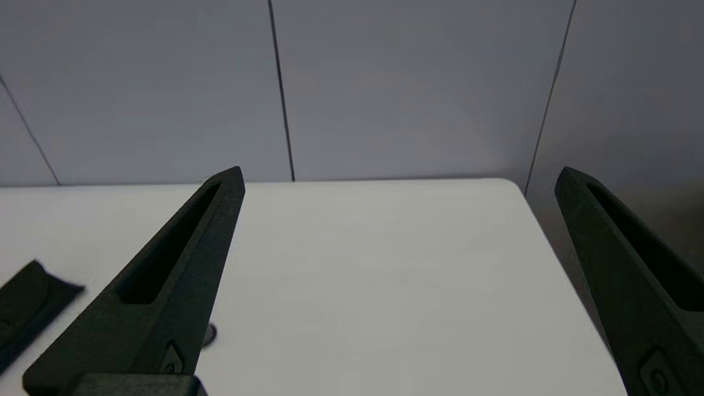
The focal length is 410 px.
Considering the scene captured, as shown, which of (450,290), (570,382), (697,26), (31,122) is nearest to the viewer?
(570,382)

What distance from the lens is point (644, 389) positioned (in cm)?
8.4

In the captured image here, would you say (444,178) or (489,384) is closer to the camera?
(489,384)

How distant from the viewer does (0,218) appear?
643 mm

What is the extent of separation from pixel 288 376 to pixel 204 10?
46.3 cm

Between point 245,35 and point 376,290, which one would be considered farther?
point 245,35

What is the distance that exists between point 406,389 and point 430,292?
0.127 metres

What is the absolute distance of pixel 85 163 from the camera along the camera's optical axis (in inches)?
26.61

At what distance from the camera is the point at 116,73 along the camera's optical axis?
23.23 inches

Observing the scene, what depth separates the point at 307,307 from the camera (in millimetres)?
472

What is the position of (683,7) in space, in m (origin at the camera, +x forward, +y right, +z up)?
(0.530, 0.440, 0.252)

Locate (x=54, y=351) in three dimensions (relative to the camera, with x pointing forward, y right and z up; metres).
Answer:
(0.070, -0.050, -0.026)

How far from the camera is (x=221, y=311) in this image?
1.551 feet

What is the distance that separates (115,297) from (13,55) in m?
0.689

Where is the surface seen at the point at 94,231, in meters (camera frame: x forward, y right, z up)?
(0.607, -0.379, -0.049)

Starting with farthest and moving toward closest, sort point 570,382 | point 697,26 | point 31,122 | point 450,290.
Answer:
point 31,122, point 697,26, point 450,290, point 570,382

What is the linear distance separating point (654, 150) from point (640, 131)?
1.98 inches

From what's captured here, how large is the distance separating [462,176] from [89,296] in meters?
0.558

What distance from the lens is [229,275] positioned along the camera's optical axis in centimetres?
52.0

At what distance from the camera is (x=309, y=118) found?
62.6 centimetres

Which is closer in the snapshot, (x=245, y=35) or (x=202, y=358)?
(x=202, y=358)

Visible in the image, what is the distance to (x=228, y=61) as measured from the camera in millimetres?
577

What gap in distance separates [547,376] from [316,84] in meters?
0.462
